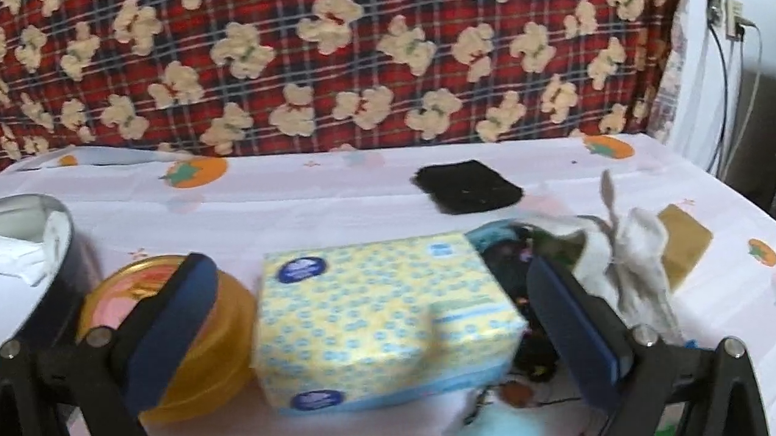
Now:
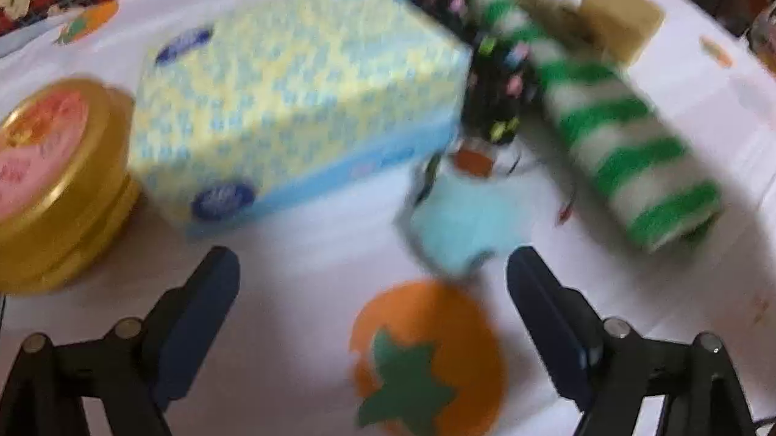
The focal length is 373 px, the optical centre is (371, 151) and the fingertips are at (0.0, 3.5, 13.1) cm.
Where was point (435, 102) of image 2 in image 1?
[493, 354]
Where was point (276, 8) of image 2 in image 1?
[380, 257]
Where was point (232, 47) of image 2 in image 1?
[344, 291]
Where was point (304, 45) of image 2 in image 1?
[400, 303]
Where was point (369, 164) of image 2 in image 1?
[434, 389]
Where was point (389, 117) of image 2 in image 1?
[455, 363]
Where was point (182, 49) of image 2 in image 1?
[300, 275]
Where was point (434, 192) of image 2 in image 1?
[479, 418]
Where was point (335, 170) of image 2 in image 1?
[408, 392]
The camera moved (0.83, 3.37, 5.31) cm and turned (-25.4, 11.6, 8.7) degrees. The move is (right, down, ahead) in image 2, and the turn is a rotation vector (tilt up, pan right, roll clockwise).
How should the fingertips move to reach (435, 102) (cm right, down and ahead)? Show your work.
Same point in image 1: (493, 354)
Lens distortion: too large to triangulate
Estimated depth ~ 14.7 cm
Right of the camera = (x - centre x) * depth / focal length = (435 - 371) * 14.7 / 373 = 2.5 cm
Down from the camera = (y - centre y) * depth / focal length = (102 - 151) * 14.7 / 373 = -1.9 cm
Offset = (right, down, depth) - fingertips = (2.5, -1.9, 14.7) - (0.0, 3.5, 13.1) = (2.5, -5.4, 1.6) cm
Between the fingers? no
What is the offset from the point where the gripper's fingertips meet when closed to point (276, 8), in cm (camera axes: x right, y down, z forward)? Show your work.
Same point in image 1: (380, 257)
Lens distortion: too large to triangulate
Estimated depth ~ 16.4 cm
Right of the camera ~ -4.5 cm
Down from the camera ~ -6.8 cm
Offset = (right, down, depth) - fingertips = (-4.5, -6.8, 16.4) - (0.0, 3.5, 13.1) = (-4.5, -10.3, 3.3) cm
Between the fingers? no
